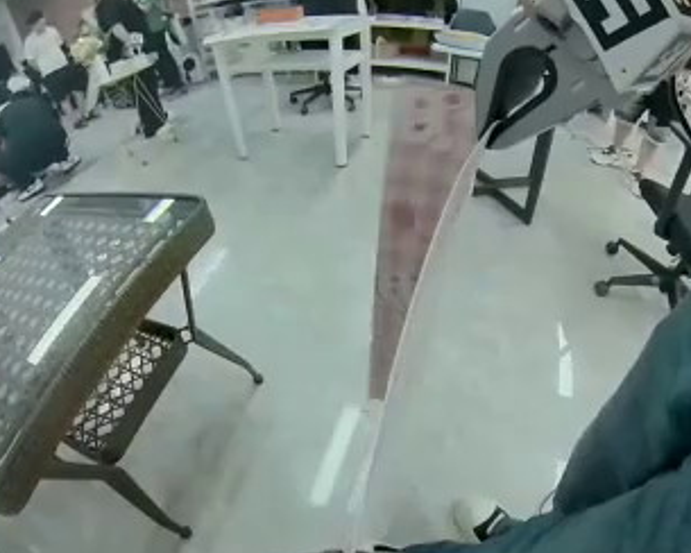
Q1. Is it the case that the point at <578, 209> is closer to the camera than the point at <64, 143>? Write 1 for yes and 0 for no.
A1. 1

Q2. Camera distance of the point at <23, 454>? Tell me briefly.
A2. Looks like 1 foot.

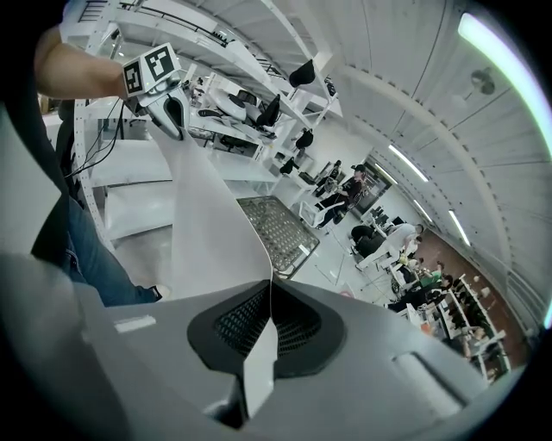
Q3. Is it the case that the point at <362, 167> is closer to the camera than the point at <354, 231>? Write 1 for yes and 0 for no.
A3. 1

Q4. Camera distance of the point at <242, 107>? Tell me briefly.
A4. Looks like 3 feet.

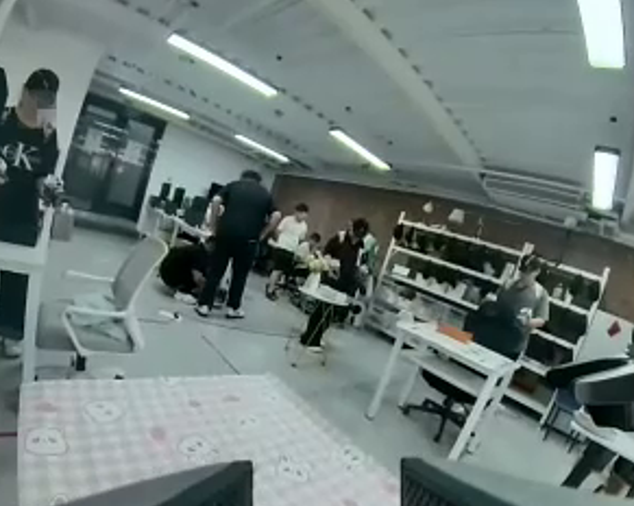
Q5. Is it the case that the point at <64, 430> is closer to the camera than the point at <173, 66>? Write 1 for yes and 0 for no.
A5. 1

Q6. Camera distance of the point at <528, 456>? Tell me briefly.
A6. Looks like 7 feet.

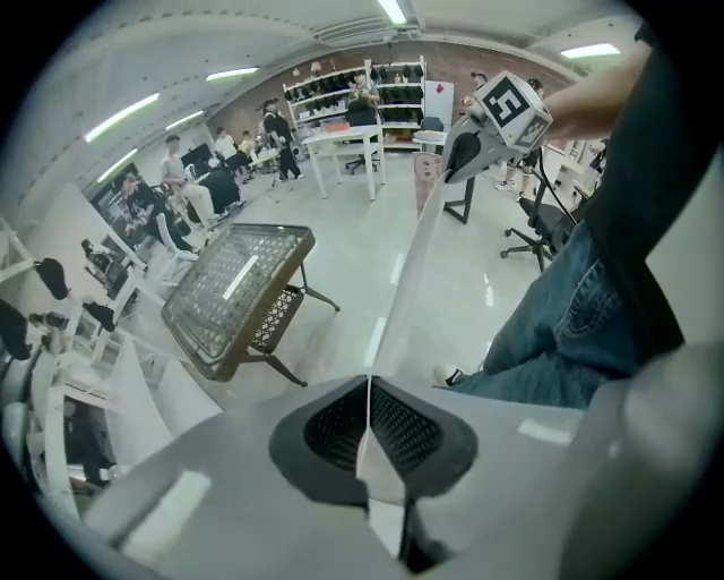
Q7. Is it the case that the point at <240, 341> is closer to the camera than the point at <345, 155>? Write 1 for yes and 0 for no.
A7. 1

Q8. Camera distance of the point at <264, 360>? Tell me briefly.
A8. Looks like 2 feet.

